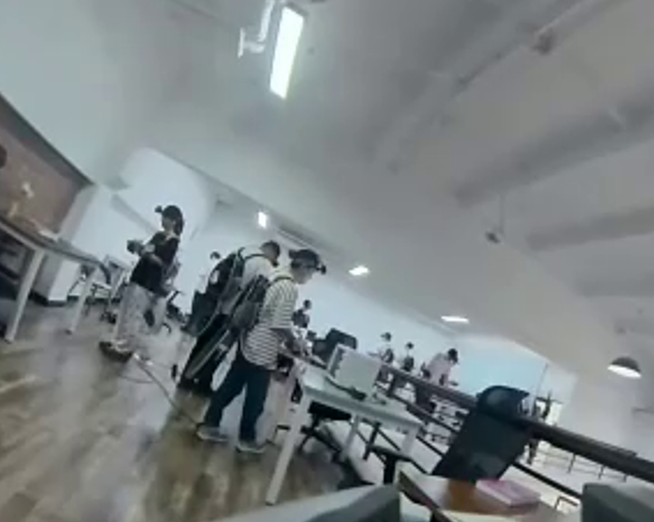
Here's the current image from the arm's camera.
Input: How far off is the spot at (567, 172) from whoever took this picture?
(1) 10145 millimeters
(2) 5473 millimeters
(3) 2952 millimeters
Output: 3
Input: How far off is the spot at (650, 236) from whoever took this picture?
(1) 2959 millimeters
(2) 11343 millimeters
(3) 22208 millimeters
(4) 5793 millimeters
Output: 1
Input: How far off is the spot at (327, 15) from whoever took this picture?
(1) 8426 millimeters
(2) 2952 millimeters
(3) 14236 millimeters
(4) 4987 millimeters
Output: 2
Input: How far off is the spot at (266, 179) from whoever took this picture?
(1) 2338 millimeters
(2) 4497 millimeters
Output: 2
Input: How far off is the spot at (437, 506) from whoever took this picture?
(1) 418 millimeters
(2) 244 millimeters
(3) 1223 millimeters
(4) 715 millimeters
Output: 4
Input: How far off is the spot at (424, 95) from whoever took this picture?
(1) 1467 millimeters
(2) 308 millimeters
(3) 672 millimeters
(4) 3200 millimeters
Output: 4
